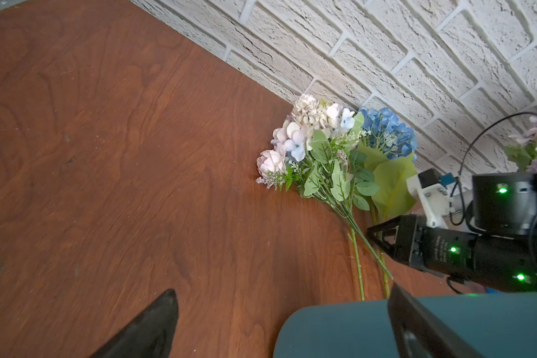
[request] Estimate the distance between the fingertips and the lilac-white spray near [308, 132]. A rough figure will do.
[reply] ~24 centimetres
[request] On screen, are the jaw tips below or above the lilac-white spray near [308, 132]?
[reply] below
